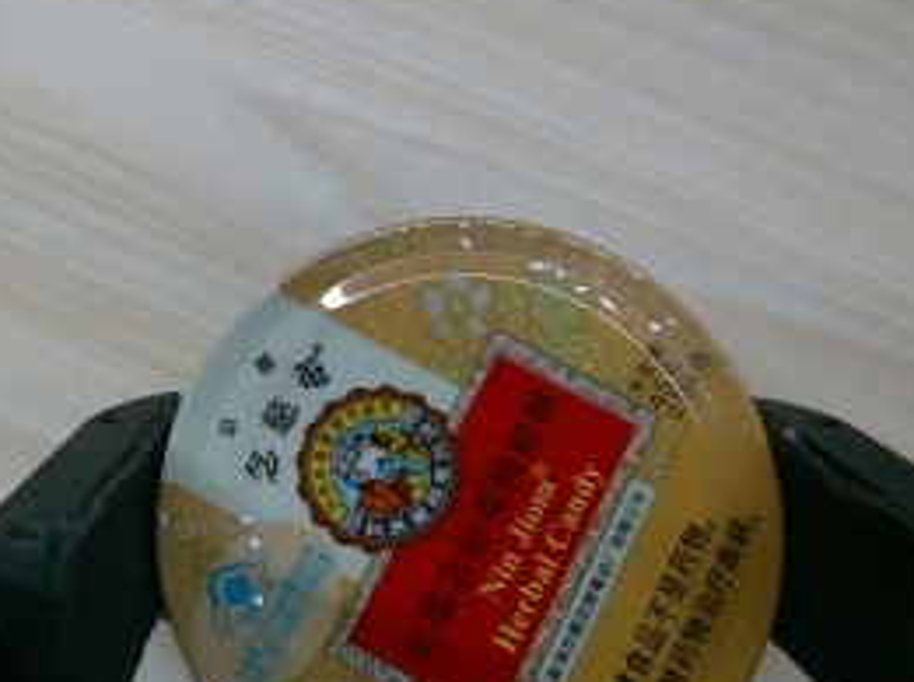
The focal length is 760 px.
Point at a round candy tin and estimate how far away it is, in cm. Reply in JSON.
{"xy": [467, 547], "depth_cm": 7.3}
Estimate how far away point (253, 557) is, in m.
0.073
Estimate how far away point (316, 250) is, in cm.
13.2
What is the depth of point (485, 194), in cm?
13.5
